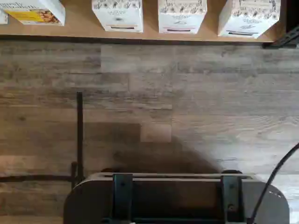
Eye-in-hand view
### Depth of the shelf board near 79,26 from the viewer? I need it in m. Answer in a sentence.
From where the picture was taken, the shelf board near 79,26 is about 0.90m away.

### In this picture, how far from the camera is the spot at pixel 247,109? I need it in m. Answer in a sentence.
The spot at pixel 247,109 is at a depth of 0.95m.

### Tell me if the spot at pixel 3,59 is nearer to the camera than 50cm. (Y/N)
N

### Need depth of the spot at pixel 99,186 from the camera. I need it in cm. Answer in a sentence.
The camera sees the spot at pixel 99,186 at a depth of 62cm.

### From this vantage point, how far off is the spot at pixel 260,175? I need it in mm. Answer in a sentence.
The depth of the spot at pixel 260,175 is 954mm.

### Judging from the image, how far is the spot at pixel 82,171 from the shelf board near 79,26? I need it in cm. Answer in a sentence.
The spot at pixel 82,171 and the shelf board near 79,26 sit about 48cm from each other.

